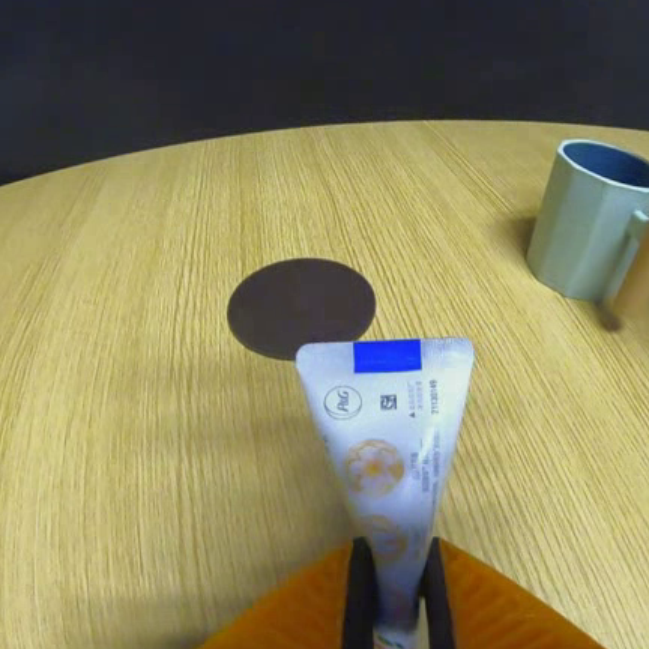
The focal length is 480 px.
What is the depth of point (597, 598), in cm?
20.1
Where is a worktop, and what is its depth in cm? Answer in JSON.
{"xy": [68, 422], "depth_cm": 25.9}
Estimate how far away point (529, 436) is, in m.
0.274
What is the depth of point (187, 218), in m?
0.417
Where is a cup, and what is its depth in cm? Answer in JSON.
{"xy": [588, 217], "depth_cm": 32.0}
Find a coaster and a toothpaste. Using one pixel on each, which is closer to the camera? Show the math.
Coaster: at (302, 307), depth ≈ 34.2 cm
Toothpaste: at (392, 437), depth ≈ 11.6 cm
Comparison: 11.6 < 34.2
Closer: toothpaste
